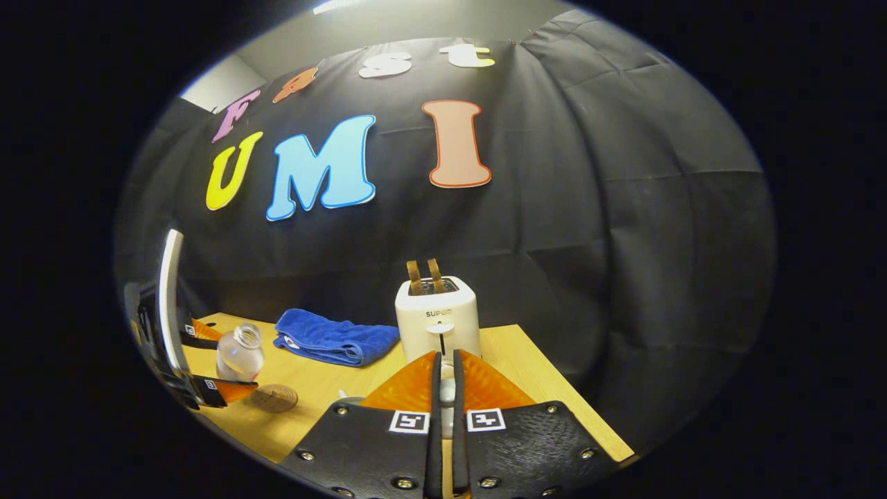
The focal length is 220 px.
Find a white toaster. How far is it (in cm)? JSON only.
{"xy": [438, 328], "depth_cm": 28.5}
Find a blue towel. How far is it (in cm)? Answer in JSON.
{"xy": [343, 344], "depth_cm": 37.5}
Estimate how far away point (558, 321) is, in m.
0.489
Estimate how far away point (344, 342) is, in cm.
38.3
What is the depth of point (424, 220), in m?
0.528
